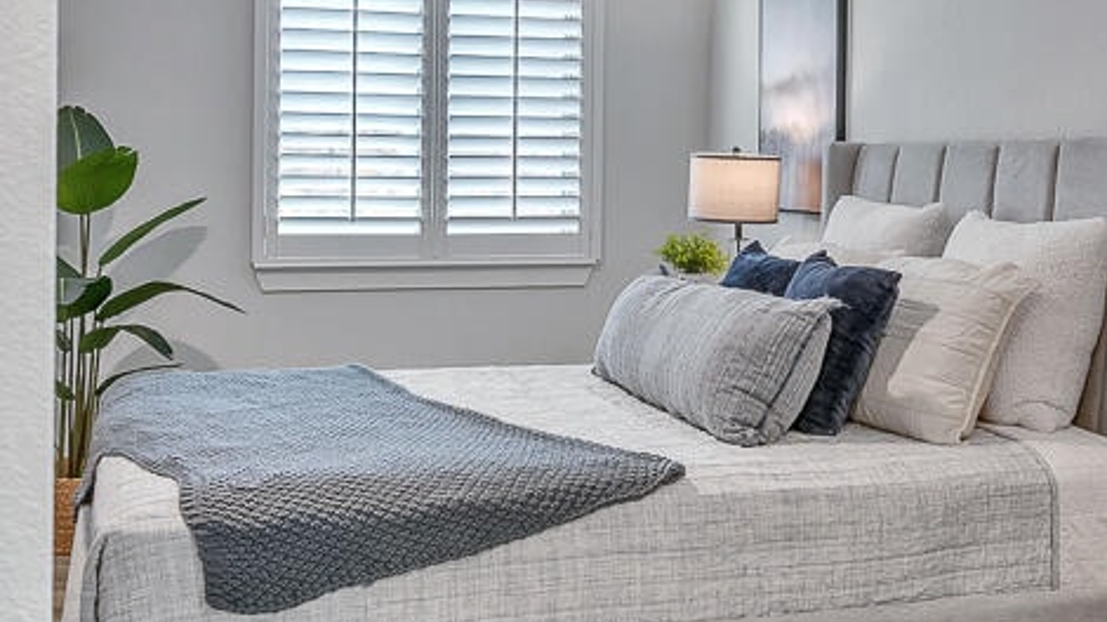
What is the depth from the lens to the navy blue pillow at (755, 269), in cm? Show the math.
Edges: (732, 259), (789, 286)
True span across the view ~ 16.4 cm
Apparent span = sqrt((789 - 732)**2 + (286 - 259)**2) = 63 px
Focal length ~ 1500 px
Distance from the camera = focal length * true span / apparent span = 1500 * 16.4 / 63 = 390.5 cm
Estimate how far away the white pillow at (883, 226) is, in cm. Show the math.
Edges: (823, 229), (946, 233)
True span across the view ~ 33.4 cm
Apparent span = sqrt((946 - 823)**2 + (233 - 229)**2) = 123 px
Distance from the camera = focal length * true span / apparent span = 1500 * 33.4 / 123 = 407.3 cm
